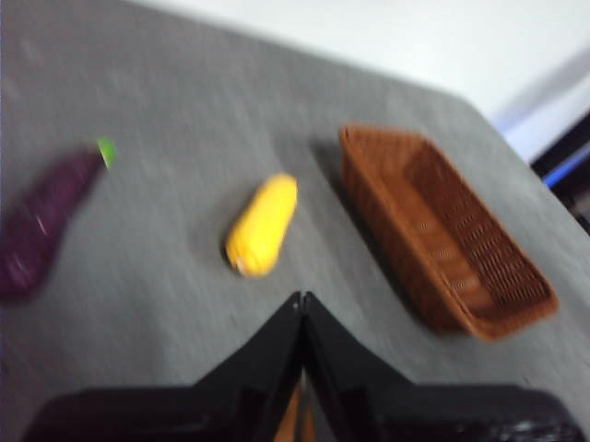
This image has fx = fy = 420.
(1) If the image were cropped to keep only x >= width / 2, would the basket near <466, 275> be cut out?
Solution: no
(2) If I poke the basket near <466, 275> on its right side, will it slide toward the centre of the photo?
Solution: yes
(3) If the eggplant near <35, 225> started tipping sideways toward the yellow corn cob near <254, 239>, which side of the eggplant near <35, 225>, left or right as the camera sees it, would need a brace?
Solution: right
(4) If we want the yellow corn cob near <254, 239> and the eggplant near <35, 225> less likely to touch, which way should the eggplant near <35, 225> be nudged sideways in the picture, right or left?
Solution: left
